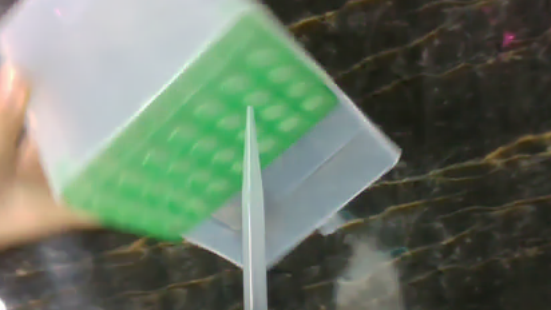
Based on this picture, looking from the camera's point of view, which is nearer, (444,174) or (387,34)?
(387,34)

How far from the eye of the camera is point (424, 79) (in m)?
0.401

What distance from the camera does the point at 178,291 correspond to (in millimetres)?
433

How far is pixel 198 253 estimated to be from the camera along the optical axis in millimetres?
425

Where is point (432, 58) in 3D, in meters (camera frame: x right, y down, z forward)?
(0.102, -0.063, 0.398)

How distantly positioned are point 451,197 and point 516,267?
76 millimetres

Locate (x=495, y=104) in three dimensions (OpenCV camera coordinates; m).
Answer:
(0.147, -0.033, 0.408)

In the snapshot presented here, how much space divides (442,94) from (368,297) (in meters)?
0.155

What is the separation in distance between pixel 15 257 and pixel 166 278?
0.105 metres

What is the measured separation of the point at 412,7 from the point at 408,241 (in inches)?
6.35

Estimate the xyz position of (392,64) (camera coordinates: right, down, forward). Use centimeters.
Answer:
(7.6, -5.9, 39.7)

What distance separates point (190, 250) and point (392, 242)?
0.144 metres

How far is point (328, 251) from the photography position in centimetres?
43.1

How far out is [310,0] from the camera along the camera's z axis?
0.385 metres

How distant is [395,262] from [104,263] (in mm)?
207

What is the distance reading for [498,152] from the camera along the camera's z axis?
0.417 metres

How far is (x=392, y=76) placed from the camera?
0.400 m

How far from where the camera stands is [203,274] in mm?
430

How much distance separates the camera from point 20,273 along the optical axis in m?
0.423

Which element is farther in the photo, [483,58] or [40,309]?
[40,309]

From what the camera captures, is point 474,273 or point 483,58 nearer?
point 483,58
